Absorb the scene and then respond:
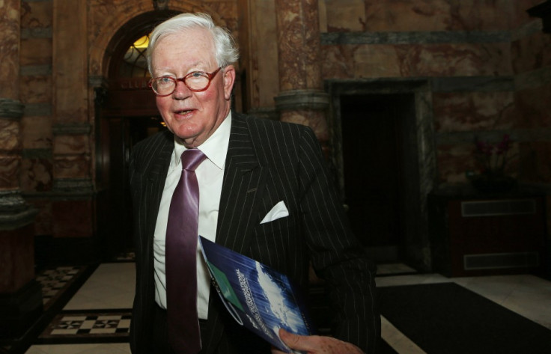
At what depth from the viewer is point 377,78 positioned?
538cm

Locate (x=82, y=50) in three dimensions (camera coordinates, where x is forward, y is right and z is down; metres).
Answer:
(6.38, -3.20, -2.10)

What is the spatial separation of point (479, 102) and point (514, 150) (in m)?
0.84

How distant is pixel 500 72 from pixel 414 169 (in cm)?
185

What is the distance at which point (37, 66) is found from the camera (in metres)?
6.46

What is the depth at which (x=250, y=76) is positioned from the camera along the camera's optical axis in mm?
5676

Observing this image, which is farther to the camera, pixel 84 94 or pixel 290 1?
pixel 84 94

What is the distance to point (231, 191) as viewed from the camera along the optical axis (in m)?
1.16

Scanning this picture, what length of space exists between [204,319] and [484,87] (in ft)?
18.6

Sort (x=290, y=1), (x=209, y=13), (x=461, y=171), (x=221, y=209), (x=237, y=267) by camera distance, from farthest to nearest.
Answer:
(x=209, y=13), (x=461, y=171), (x=290, y=1), (x=221, y=209), (x=237, y=267)

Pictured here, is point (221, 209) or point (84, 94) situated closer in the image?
point (221, 209)

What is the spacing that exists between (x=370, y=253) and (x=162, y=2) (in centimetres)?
539

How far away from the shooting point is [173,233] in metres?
1.17

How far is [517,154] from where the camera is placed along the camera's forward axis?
5.54m

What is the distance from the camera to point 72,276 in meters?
5.56

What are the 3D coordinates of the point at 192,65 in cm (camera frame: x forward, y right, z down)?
(116, -25, -34)

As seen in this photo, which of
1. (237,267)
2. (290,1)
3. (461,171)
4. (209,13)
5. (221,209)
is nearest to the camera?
(237,267)

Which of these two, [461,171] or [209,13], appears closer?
[461,171]

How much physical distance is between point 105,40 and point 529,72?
653 centimetres

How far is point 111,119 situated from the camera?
693 cm

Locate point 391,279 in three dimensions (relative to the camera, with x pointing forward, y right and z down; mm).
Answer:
(5227, 1584, 1396)

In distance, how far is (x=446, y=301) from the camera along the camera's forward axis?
4266 millimetres

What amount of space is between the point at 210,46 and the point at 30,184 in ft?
21.7
